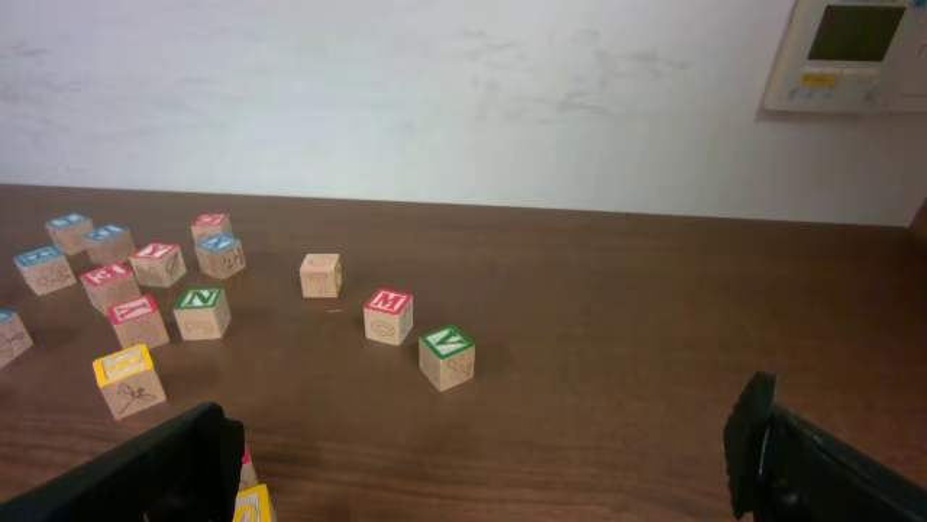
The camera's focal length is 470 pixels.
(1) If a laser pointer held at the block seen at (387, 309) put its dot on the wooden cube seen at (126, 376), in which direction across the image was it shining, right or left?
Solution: Left
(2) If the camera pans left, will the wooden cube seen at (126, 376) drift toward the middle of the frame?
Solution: Yes
